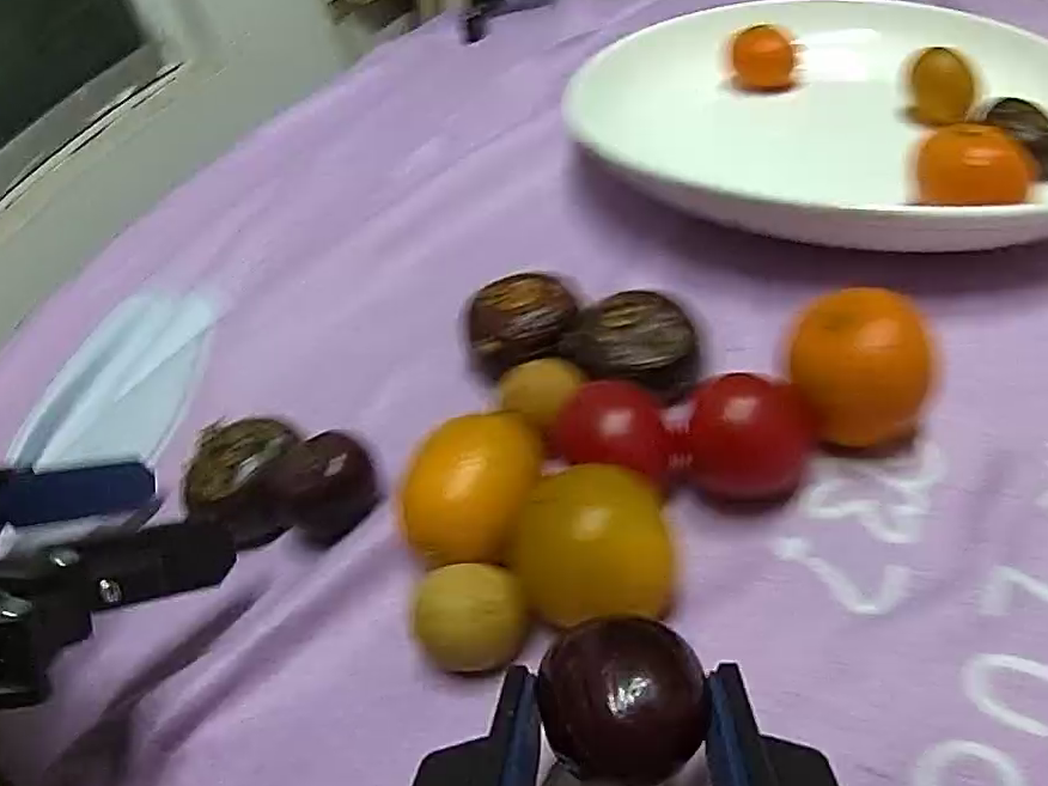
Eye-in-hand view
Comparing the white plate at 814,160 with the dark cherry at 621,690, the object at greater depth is the white plate.
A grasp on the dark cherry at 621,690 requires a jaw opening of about 0.026 m.
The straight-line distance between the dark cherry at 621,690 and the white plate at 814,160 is 0.246 m.
